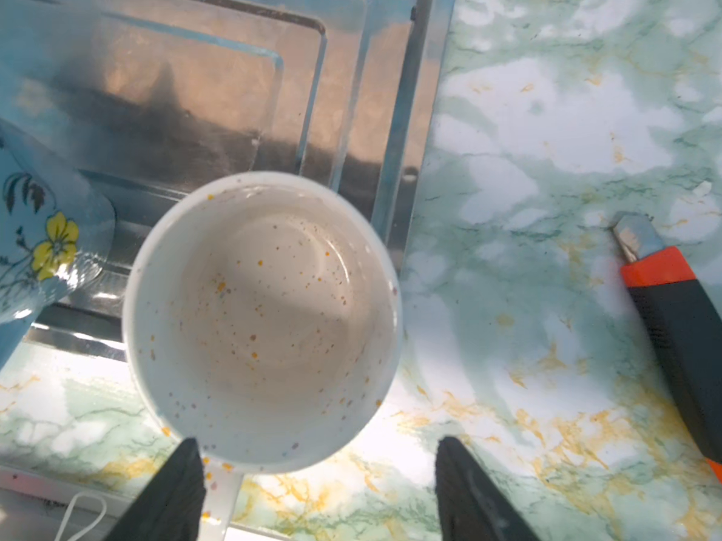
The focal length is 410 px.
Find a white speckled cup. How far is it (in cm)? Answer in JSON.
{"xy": [263, 307], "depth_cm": 21.6}
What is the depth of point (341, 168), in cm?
22.8
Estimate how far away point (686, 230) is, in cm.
22.8
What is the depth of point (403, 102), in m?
0.228
